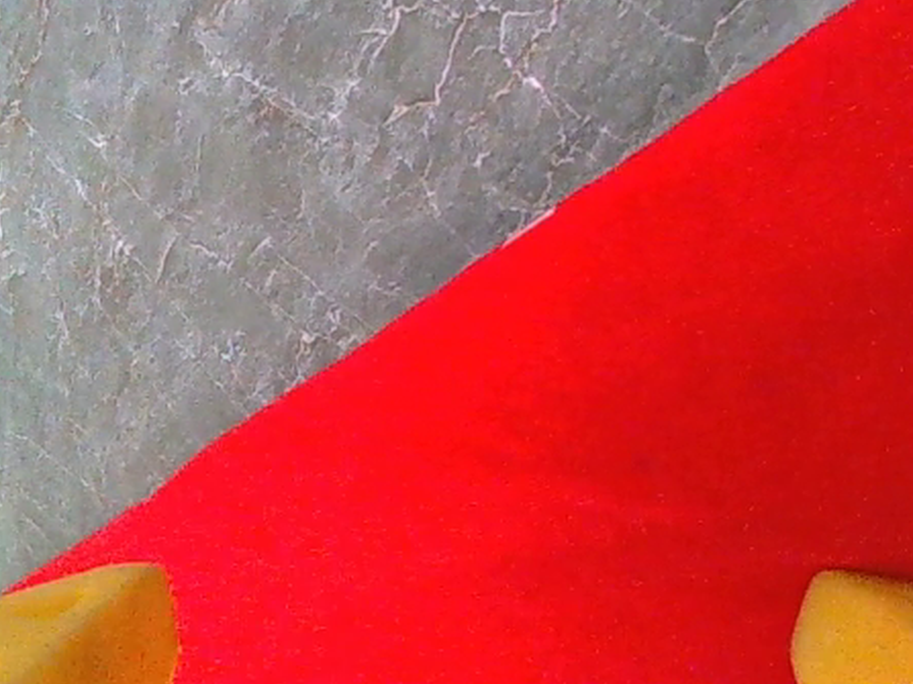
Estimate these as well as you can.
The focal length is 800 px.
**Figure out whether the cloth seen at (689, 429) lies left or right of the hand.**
right

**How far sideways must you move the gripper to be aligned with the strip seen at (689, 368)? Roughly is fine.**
right: 0.02 metres

